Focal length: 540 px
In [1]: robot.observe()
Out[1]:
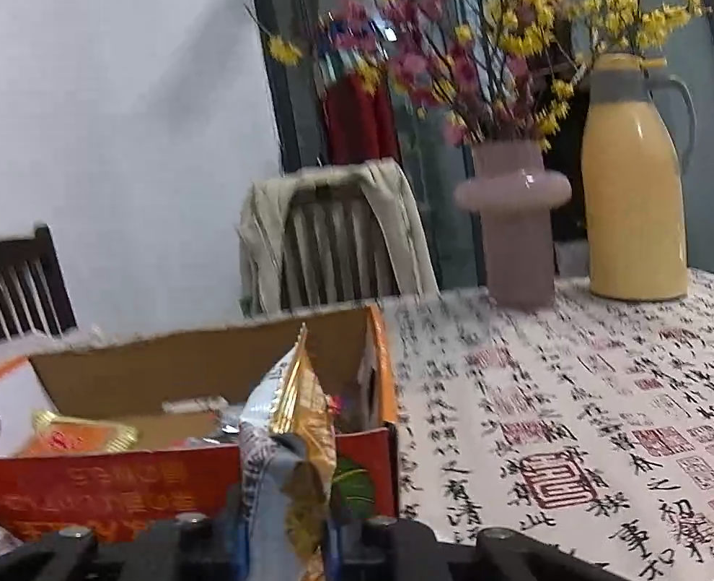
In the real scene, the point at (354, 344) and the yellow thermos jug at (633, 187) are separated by 425mm, point to point.
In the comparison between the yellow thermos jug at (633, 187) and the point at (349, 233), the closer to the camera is the yellow thermos jug at (633, 187).
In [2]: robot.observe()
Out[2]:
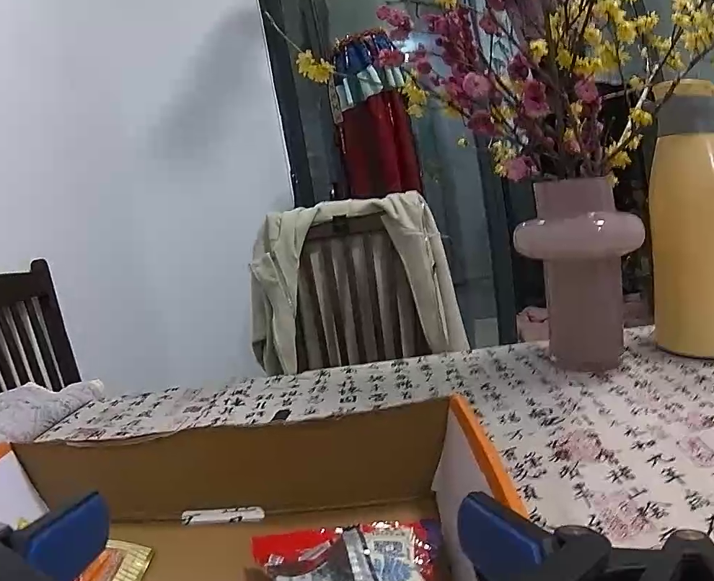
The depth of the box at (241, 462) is 324mm.
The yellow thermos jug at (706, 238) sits 502mm from the camera.
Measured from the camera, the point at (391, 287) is 1394mm away.
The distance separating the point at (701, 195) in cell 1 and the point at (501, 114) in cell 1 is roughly 2295mm.
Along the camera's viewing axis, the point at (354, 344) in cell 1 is 427mm out.
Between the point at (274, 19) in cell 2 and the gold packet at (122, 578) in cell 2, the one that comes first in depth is the gold packet at (122, 578) in cell 2.
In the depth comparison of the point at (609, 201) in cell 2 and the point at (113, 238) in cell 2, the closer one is the point at (609, 201) in cell 2.
